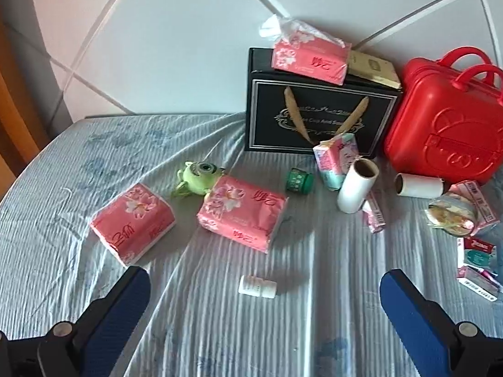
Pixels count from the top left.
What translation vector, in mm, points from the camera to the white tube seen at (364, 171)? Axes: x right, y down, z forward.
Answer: (168, -29, 447)
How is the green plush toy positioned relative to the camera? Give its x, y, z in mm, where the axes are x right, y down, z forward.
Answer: (-106, -18, 456)
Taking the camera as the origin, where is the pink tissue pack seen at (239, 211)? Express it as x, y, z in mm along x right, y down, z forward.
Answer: (-35, 33, 419)
